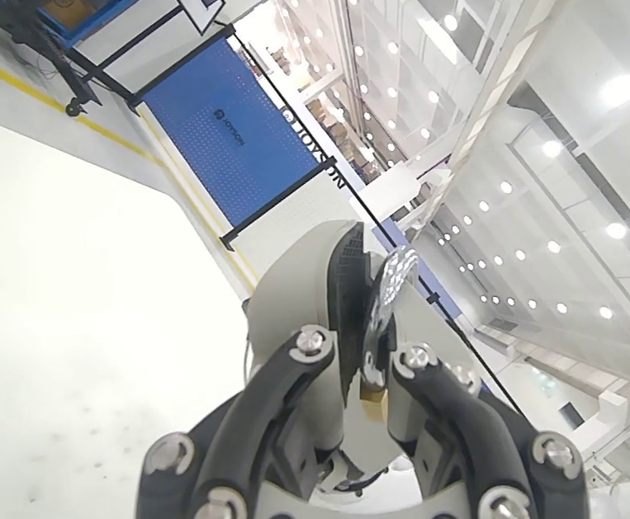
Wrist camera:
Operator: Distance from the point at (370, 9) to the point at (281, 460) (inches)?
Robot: They're about 256.1 in apart.
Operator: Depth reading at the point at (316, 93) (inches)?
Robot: That's 246.6 in.
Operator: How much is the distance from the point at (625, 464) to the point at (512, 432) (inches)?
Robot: approx 271.3 in
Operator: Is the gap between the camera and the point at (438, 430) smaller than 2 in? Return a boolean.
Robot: False
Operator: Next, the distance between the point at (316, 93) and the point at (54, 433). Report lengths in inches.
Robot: Straight line: 259.4 in.
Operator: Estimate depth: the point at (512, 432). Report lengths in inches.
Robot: Around 2.9 in.
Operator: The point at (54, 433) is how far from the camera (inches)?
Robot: Looks like 10.6 in.
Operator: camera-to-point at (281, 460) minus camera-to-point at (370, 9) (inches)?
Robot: -211.6 in, approximately.
